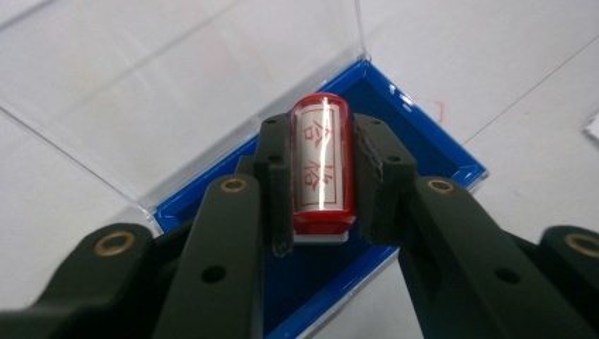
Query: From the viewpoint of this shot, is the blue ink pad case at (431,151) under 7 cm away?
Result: No.
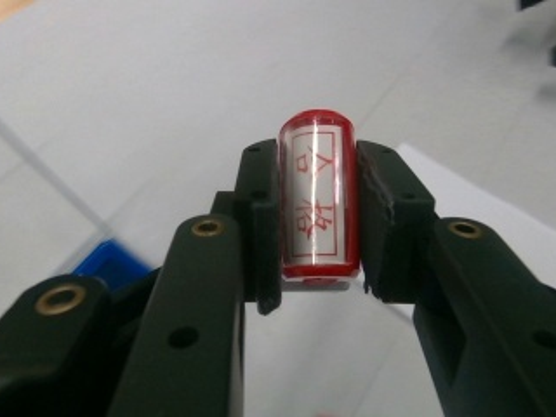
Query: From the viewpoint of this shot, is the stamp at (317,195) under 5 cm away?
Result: No.
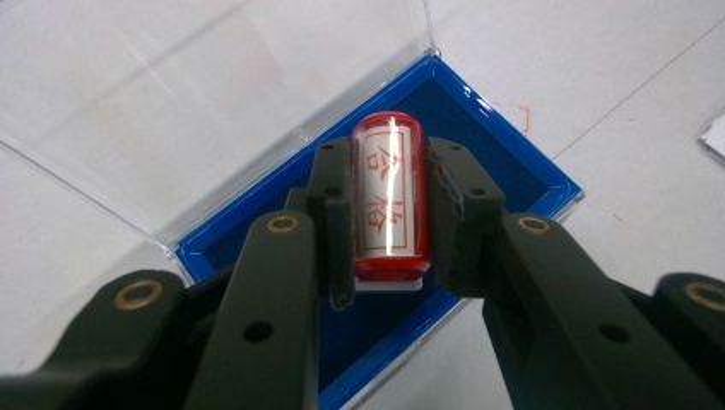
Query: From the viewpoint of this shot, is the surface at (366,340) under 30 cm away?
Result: Yes.
